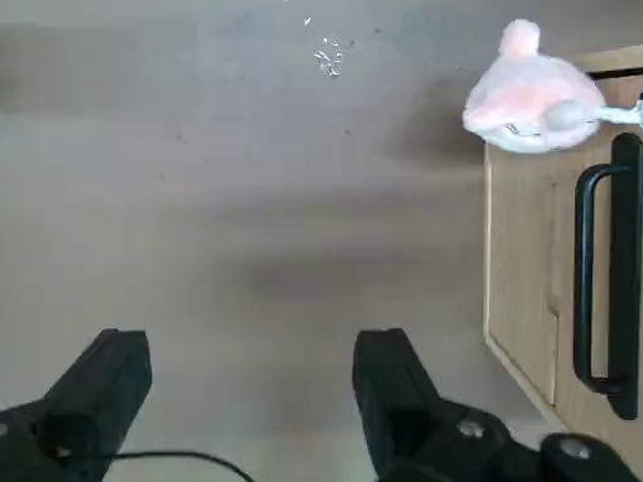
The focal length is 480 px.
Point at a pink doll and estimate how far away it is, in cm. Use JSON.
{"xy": [533, 107], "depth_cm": 32.1}
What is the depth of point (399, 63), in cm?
55.4
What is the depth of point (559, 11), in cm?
54.2
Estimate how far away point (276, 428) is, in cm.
63.7
